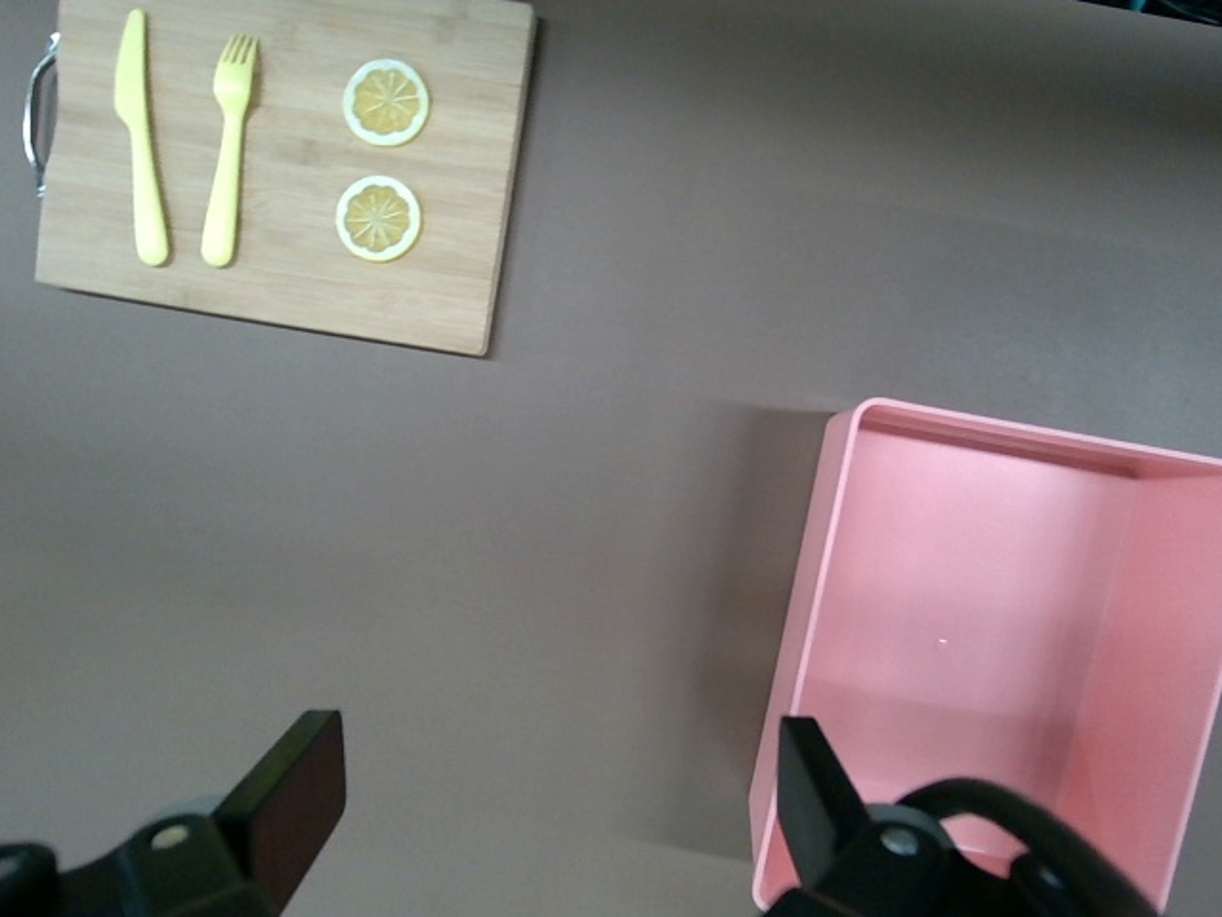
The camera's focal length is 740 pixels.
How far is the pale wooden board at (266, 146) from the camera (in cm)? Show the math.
True span ≈ 32.7 cm
Edges: (58, 118), (511, 180)
Span in the image = √((511 - 58)² + (180 - 118)²) = 457 px
Distance = focal length · true span / span in the image = 740 · 32.7 / 457 = 52.9 cm
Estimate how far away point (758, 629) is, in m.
0.535
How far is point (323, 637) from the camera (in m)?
0.552
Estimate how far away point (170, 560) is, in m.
0.553
